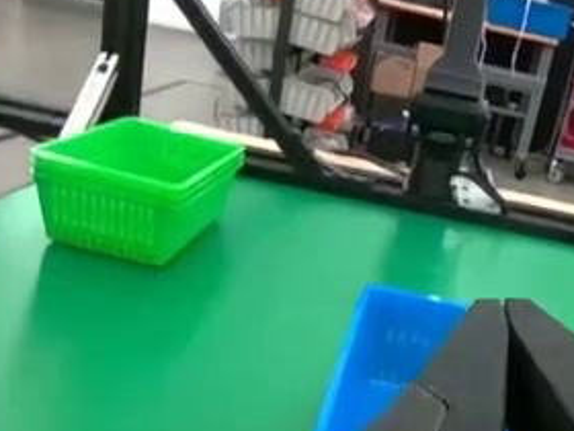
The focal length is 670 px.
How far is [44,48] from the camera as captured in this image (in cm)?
457.4

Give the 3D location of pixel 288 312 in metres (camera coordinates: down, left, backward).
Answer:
(0.070, -0.003, -0.484)

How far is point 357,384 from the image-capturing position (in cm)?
36.4

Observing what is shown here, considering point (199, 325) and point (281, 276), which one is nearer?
point (199, 325)

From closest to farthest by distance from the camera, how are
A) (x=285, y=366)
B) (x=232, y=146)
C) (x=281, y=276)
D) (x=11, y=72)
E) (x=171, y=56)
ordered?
(x=285, y=366) < (x=281, y=276) < (x=232, y=146) < (x=11, y=72) < (x=171, y=56)

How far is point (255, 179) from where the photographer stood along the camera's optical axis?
2.494 feet

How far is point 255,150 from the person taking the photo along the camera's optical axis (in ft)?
2.63

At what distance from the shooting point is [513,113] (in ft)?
12.72

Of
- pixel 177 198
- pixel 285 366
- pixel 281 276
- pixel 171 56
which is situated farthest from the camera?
pixel 171 56

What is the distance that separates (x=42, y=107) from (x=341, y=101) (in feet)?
6.71

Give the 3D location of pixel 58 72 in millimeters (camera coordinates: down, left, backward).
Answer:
(-809, 1252, -4098)

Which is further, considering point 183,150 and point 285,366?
point 183,150

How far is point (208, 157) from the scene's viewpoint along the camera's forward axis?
2.027 feet

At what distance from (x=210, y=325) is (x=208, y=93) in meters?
4.21

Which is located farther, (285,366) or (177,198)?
(177,198)

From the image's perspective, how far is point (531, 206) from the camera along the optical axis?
757 mm

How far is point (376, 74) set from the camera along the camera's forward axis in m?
3.76

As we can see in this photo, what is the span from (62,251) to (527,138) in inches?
149.13

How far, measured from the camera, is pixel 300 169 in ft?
2.46

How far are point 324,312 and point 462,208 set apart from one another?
0.963 ft

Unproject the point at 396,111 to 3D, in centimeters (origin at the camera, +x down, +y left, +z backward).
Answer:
(-60.3, -64.4, -381.1)

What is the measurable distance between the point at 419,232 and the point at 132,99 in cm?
34.5

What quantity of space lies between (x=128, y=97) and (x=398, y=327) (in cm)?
49.1
